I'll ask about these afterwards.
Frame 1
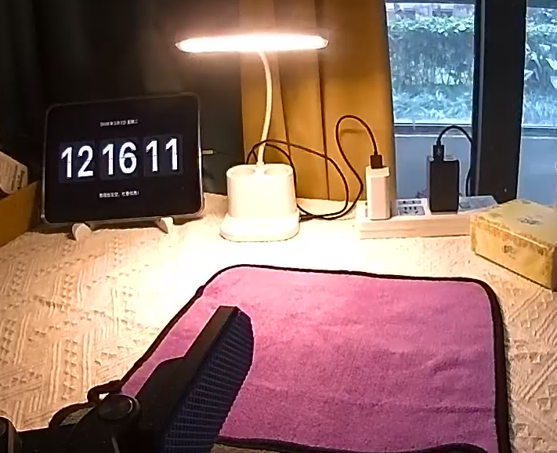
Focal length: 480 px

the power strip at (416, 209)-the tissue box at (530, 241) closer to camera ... The tissue box.
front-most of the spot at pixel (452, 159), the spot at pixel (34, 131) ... The spot at pixel (452, 159).
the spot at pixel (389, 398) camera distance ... 33.3 cm.
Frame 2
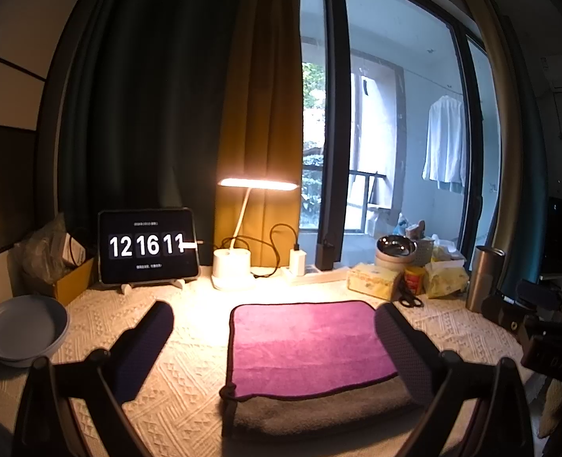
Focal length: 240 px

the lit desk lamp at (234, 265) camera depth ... 57.6 cm.
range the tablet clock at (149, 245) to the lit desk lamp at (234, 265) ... 21.3 cm.
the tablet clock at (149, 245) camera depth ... 51.1 cm.
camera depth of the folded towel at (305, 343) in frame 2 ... 36.1 cm.
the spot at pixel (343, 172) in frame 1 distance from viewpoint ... 67.4 cm.
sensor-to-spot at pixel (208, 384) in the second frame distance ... 25.7 cm.
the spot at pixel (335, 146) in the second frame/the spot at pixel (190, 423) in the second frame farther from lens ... The spot at pixel (335, 146) in the second frame.
